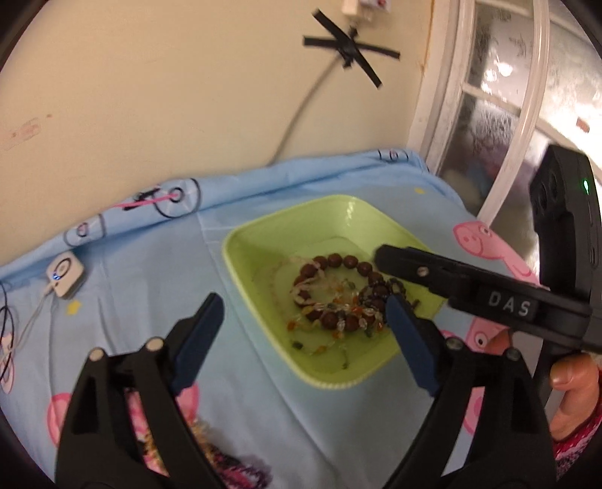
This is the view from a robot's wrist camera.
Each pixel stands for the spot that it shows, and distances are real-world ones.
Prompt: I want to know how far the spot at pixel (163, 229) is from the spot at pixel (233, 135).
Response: Around 167 mm, point to point.

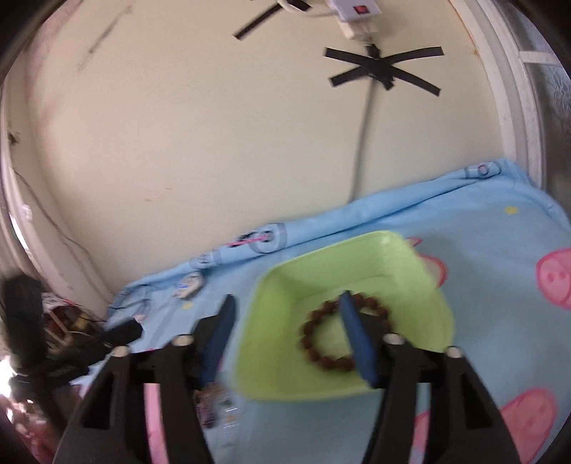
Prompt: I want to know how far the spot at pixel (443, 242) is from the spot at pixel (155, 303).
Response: Around 598 mm, point to point.

